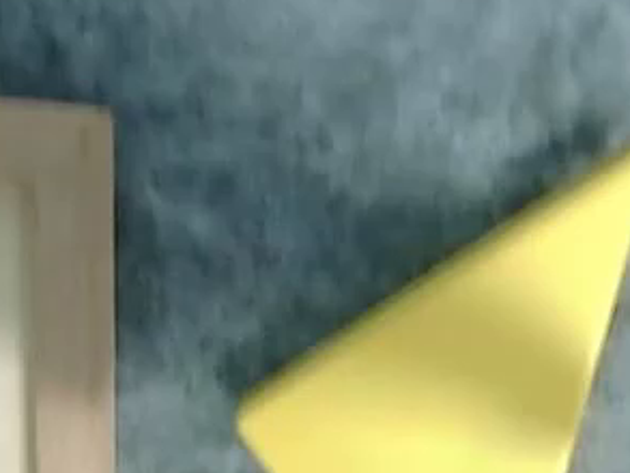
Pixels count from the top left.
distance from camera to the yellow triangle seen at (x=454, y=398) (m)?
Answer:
0.135 meters
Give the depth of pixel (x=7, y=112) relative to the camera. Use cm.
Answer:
13.4 centimeters
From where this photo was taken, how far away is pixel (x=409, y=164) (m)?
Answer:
0.140 meters
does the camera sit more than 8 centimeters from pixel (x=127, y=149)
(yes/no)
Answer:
yes
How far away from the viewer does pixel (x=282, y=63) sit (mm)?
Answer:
138 millimeters
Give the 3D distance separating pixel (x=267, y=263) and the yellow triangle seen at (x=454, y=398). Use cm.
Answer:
3.4 centimeters
